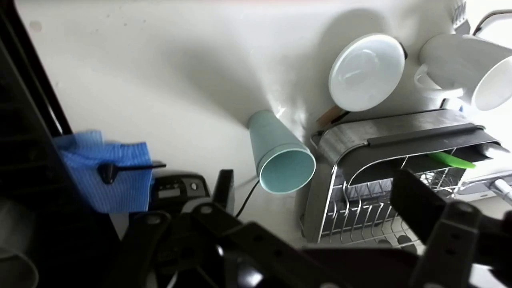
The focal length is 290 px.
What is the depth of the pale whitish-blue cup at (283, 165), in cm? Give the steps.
Physical span: about 12.7 cm
Opposite edges: (249, 131), (303, 185)
Span in the image = sqrt((303 - 249)^2 + (185 - 131)^2) = 76 px
Depth = focal length * physical span / span in the image = 290 * 12.7 / 76 = 48.5 cm
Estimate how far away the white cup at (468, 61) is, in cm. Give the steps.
Physical span: about 9.9 cm
Opposite edges: (460, 97), (475, 37)
Span in the image = sqrt((475 - 460)^2 + (97 - 37)^2) = 62 px
Depth = focal length * physical span / span in the image = 290 * 9.9 / 62 = 46.3 cm
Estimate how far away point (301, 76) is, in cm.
50.6
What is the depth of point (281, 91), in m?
0.514
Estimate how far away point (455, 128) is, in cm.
50.1
